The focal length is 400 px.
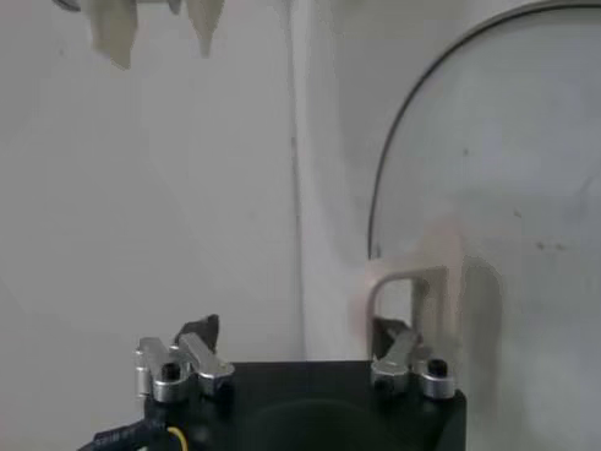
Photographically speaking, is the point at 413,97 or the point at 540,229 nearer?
the point at 540,229

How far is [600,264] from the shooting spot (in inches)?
5.72

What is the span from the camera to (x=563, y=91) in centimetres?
15.3

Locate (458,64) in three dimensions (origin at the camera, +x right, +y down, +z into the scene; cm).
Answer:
(8.0, -8.2, 21.1)

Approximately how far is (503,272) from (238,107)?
47.4 cm

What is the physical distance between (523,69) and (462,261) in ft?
0.356

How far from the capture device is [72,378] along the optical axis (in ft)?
1.940

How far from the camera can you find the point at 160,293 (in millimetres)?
601

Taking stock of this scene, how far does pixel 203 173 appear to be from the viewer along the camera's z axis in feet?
1.922

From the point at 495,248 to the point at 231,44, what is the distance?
494 mm

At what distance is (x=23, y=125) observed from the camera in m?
0.519

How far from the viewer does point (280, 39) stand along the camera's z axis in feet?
1.896

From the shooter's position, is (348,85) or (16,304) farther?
(16,304)

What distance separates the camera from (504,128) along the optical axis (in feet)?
0.600

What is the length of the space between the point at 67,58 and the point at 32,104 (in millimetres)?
80

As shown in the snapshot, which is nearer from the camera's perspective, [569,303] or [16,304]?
[569,303]

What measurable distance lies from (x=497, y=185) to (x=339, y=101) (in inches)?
9.42

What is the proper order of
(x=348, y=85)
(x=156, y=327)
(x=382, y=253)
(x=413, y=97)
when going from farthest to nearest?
(x=156, y=327) > (x=348, y=85) > (x=382, y=253) > (x=413, y=97)

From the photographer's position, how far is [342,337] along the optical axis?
44.9 cm

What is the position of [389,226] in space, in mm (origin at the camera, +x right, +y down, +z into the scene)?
(65, 0, 303)

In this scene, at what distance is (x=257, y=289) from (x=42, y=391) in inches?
14.43

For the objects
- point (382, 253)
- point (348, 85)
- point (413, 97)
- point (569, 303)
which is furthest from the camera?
point (348, 85)

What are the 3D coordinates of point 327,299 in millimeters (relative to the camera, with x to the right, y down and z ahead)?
(32, 91, 499)
